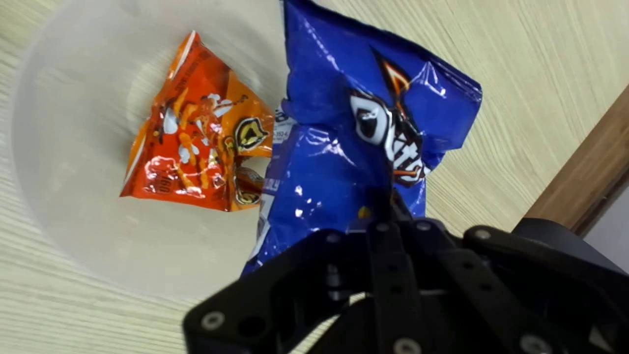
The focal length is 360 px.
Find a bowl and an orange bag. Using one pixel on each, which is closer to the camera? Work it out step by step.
Bowl: at (73, 221), depth ~ 26.4 cm
Orange bag: at (197, 143), depth ~ 23.5 cm
Compare the depths: 23.5 < 26.4
Answer: orange bag
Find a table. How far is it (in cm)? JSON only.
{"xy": [521, 98], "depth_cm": 44.9}
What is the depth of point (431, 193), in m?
0.440
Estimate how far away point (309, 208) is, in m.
0.158
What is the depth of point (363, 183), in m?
0.156
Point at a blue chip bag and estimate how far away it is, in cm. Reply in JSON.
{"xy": [334, 162], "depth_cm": 15.5}
